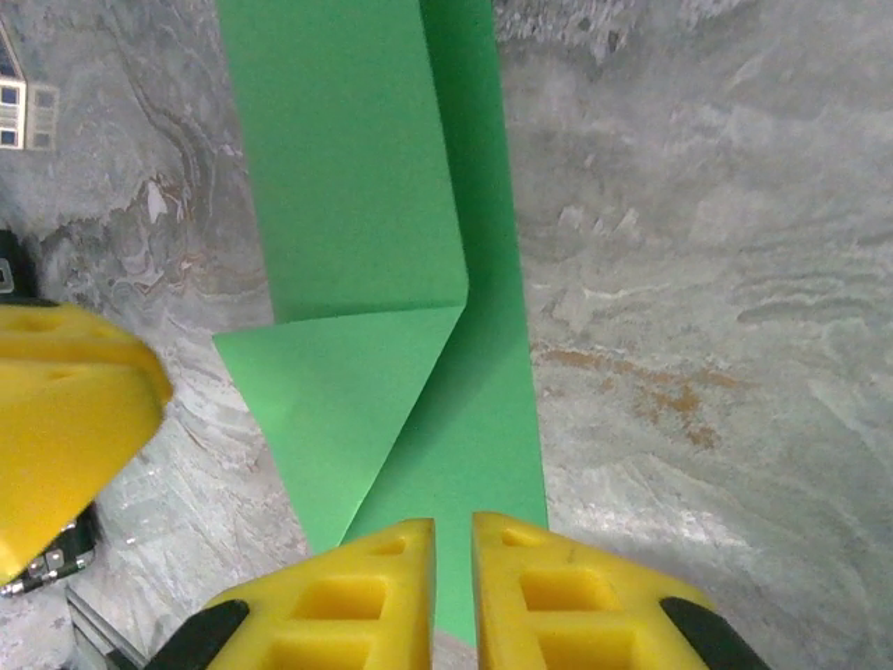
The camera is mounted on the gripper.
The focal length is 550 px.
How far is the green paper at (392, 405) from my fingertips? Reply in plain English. My estimate: 6.1 cm.
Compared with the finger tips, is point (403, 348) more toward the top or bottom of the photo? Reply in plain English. Point (403, 348) is closer to the top edge than the finger tips.
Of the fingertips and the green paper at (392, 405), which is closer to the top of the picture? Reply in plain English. The green paper at (392, 405) is closer to the top edge than the fingertips.
